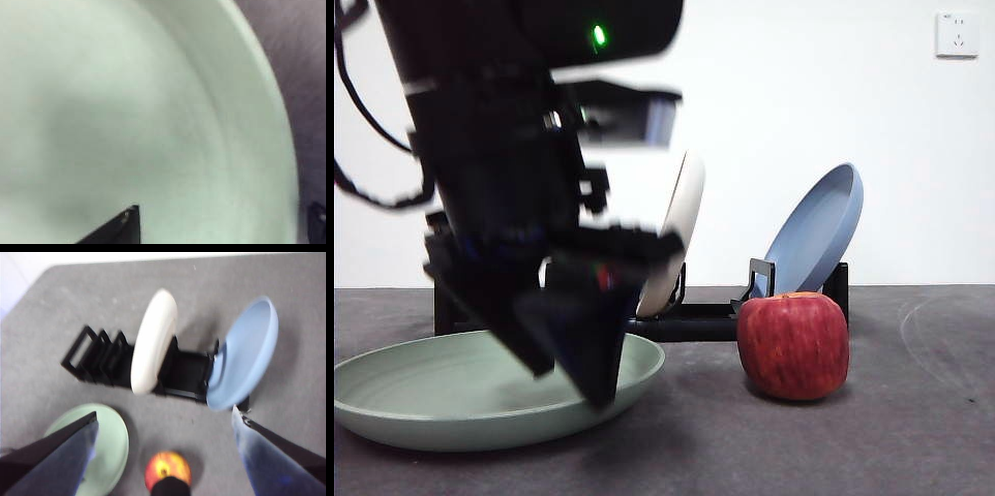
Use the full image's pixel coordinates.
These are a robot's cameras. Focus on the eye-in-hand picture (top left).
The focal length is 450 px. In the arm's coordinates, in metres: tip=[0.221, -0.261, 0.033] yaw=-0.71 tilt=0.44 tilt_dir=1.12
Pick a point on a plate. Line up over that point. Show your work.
Plate: pixel (50, 89)
Going straight down, the gripper lands at: (231, 212)
Gap right in the image ≈ -0.065 m
Gap up in the image ≈ 0.043 m
Image right, in the arm's axes = (cos(yaw), sin(yaw)) = (cos(-0.71), sin(-0.71)) = (0.758, -0.652)
Image up, in the arm's axes = (-sin(yaw), cos(yaw)) = (0.652, 0.758)
Move = gap right × image right + gap up × image up = -0.065 × (0.758, -0.652) + 0.043 × (0.652, 0.758) = (-0.021, 0.075) m
Target = tip + move = (0.221, -0.261) + (-0.021, 0.075) = (0.200, -0.186) m
Distance to move = √((-0.021)² + 0.075²) = 0.078 m
Lined up to begin with (within 0.02 m)? 0.078 ≥ 0.02, so no
